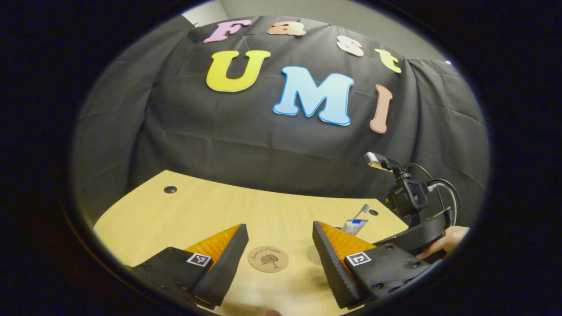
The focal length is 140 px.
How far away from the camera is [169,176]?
1.849 ft

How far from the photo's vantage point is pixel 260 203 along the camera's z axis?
0.565 m

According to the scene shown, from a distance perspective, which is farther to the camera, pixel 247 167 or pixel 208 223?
pixel 247 167

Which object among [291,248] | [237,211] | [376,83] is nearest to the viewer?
[291,248]

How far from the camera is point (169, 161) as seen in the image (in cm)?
73.6

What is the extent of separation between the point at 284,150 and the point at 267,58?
2.156 feet

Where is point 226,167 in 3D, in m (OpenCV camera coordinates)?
(-0.326, 0.026, 0.783)

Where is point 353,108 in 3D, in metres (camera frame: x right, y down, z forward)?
(0.428, -0.378, 0.709)

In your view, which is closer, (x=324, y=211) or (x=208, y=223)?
(x=208, y=223)

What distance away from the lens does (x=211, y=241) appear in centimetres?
9.5

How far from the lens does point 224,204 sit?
0.503m

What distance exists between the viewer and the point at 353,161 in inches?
32.29

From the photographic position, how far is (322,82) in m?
0.663

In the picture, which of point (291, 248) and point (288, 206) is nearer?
point (291, 248)

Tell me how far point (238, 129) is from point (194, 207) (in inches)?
19.95

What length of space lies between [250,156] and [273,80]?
51.6 centimetres

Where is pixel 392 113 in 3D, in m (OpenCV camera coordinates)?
(0.802, -0.416, 0.720)

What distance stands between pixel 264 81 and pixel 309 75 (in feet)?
0.863

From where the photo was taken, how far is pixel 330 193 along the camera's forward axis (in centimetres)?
88.7

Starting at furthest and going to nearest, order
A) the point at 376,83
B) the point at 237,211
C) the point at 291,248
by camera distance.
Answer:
the point at 376,83 → the point at 237,211 → the point at 291,248

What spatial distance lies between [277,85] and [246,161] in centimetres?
52.4

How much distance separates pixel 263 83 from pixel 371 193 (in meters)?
1.063

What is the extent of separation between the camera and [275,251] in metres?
0.323
